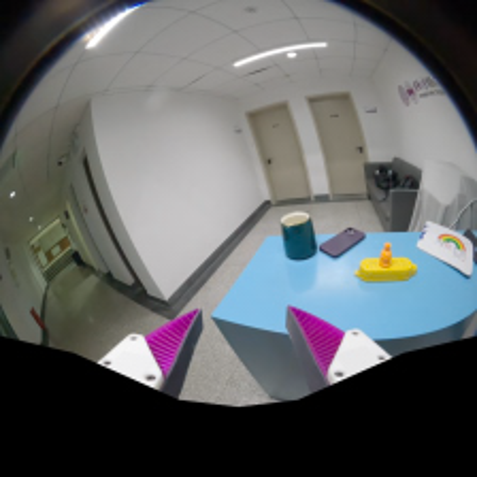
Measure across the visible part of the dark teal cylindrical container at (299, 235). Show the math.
True span ≈ 8.7 cm
Endpoints: (284, 238), (314, 233)
Span in pixels = sqrt((314 - 284)^2 + (238 - 233)^2) = 30 px
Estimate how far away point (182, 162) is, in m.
2.065
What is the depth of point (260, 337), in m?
0.382
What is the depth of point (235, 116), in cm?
312.7
